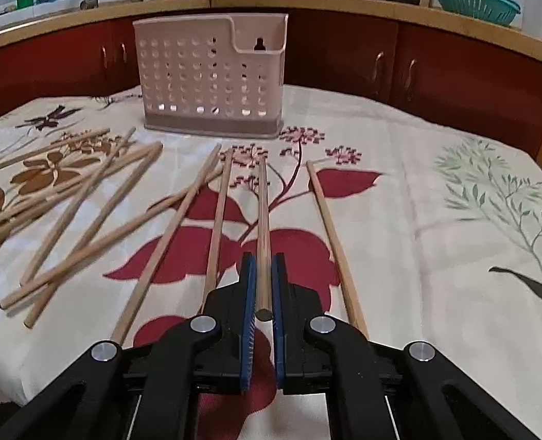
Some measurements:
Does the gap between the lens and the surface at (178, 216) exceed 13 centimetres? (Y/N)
Y.

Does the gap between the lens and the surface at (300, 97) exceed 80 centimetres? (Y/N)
N.

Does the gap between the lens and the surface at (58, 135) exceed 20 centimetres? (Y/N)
Y.

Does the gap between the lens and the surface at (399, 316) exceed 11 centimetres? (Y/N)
Y.

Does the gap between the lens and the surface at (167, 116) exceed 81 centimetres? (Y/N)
N.

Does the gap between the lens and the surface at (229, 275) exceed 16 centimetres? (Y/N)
Y.

